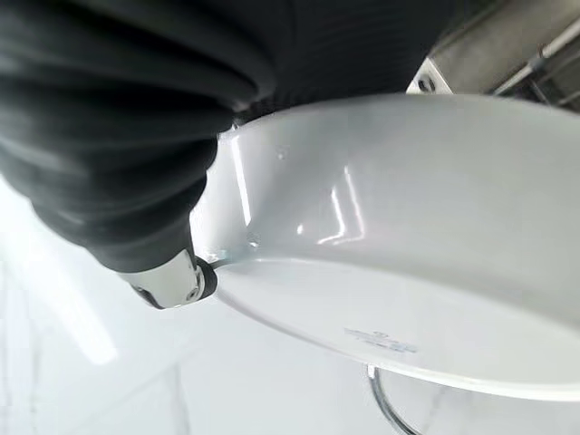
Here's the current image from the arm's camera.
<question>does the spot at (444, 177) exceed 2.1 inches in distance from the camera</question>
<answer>yep</answer>
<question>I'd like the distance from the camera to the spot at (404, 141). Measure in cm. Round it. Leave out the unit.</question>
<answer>8</answer>
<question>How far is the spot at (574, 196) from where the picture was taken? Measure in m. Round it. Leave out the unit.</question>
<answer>0.06</answer>
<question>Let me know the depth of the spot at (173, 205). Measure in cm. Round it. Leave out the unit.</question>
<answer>6</answer>
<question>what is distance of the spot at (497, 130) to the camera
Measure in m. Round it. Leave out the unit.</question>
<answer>0.07</answer>
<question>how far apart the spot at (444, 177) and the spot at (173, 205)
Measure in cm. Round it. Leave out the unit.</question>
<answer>7</answer>
